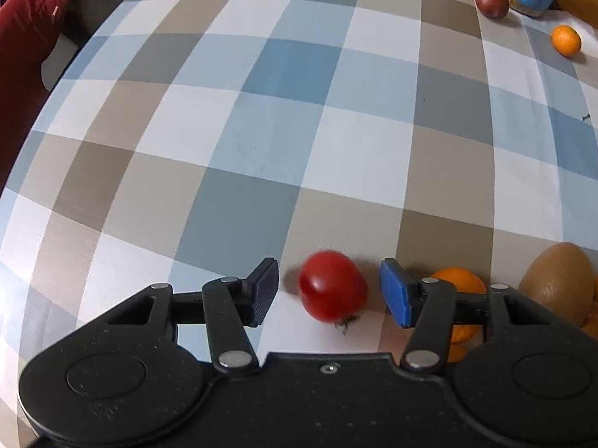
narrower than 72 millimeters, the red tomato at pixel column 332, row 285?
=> Yep.
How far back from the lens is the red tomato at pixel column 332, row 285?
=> Roughly 0.142 meters.
